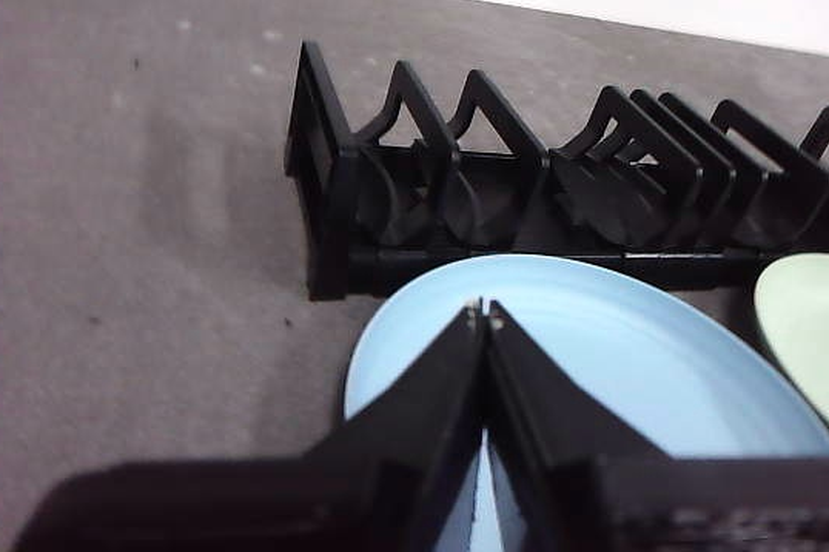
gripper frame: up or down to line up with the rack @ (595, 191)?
In the gripper frame, the vertical direction toward the rack @ (595, 191) is down.
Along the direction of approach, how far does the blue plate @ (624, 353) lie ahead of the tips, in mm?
The blue plate @ (624, 353) is 175 mm ahead.
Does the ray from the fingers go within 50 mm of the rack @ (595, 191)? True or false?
False.
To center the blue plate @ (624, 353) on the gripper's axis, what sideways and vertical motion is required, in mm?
Go 68 mm to the right and 125 mm down.
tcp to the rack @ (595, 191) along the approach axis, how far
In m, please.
0.292 m or so.
